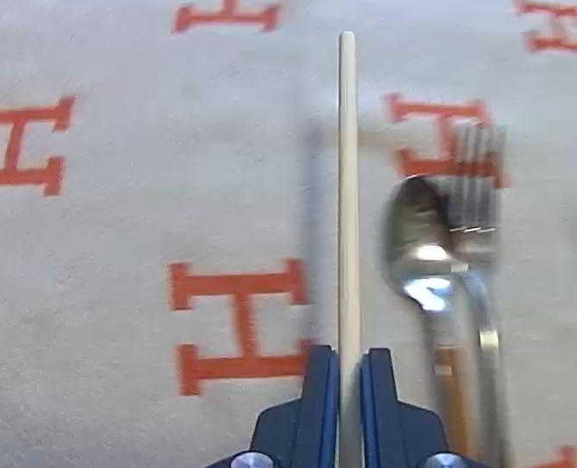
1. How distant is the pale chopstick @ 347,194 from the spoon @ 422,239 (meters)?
~0.042m.
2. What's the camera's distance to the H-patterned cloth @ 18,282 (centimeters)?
~16.9cm.
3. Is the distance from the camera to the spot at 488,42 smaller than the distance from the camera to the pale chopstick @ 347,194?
Nope.
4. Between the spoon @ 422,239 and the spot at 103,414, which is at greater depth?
The spoon @ 422,239.
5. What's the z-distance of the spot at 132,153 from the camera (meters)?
~0.192m.
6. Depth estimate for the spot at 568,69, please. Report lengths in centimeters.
~23.7cm.
